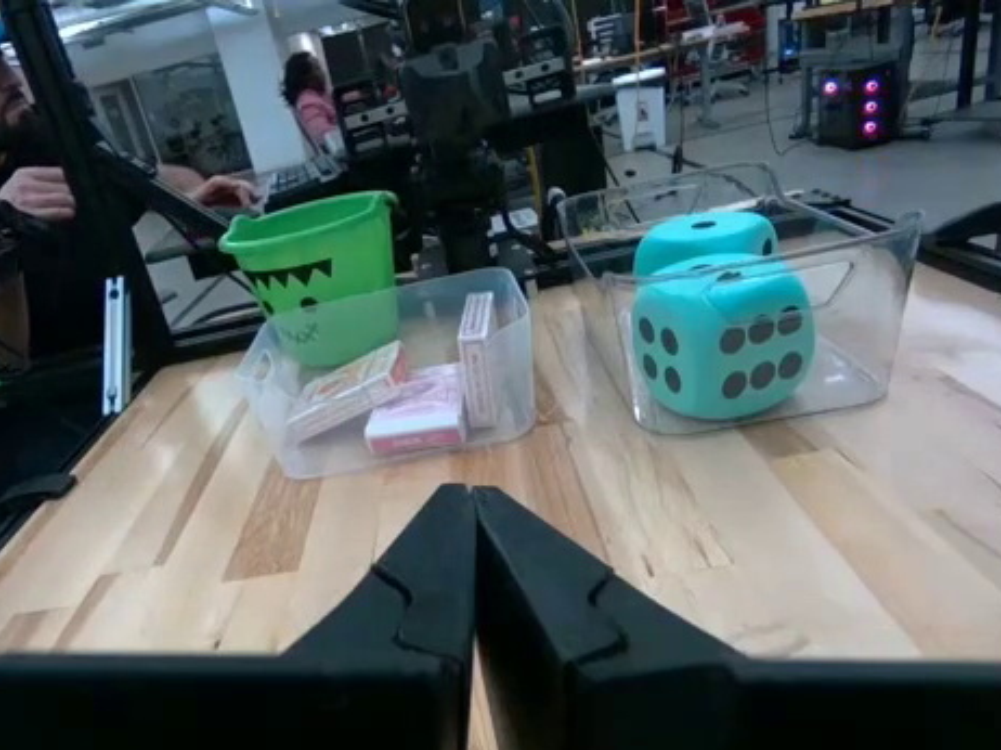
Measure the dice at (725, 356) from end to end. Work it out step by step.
True span ~ 9.6 cm
Endpoints: (713, 257), (733, 416)
Apparent span = sqrt((733 - 713)**2 + (416 - 257)**2) = 160 px
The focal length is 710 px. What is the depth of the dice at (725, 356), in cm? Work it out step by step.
Depth = focal length * true span / apparent span = 710 * 9.6 / 160 = 42.6 cm
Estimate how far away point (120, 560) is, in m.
0.449
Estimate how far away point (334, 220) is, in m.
0.716
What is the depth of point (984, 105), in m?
4.261
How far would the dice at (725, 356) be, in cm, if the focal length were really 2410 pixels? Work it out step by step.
Depth = focal length * true span / apparent span = 2410 * 9.6 / 160 = 144.6 cm
